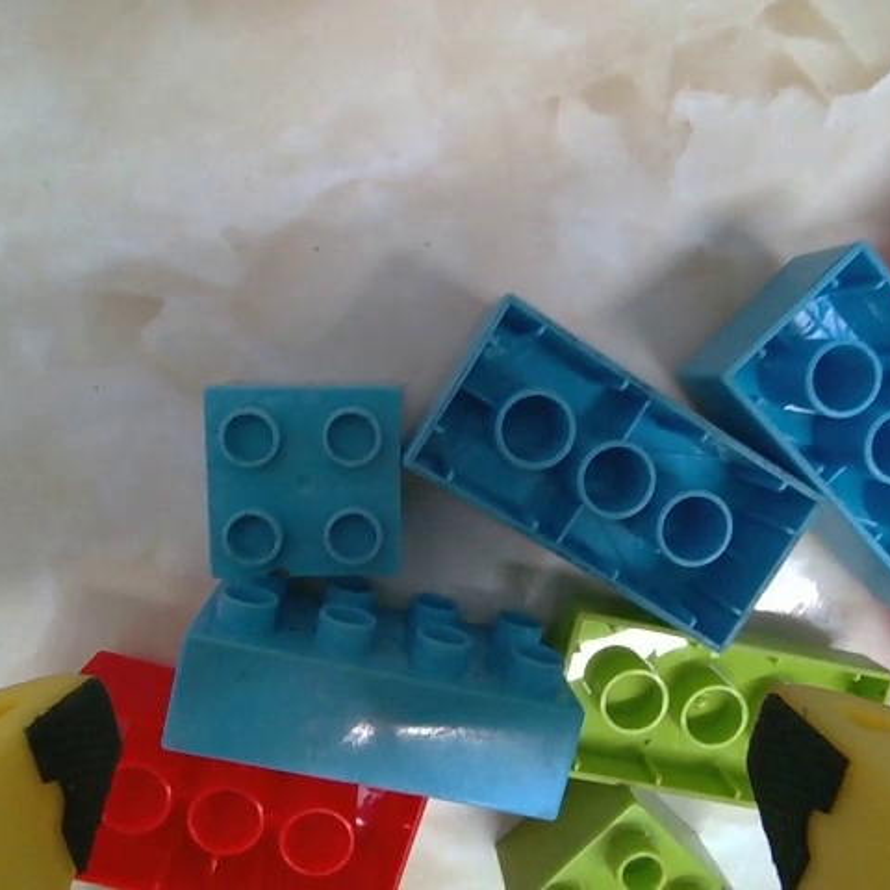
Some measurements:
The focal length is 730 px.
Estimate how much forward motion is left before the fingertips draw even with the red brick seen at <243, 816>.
16 millimetres.
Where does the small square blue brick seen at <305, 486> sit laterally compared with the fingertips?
21 millimetres left.
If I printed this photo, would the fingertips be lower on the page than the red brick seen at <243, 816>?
No.
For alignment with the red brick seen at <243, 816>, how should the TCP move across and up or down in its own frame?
32 millimetres left, 40 millimetres down.
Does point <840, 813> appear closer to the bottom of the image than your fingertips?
Yes.
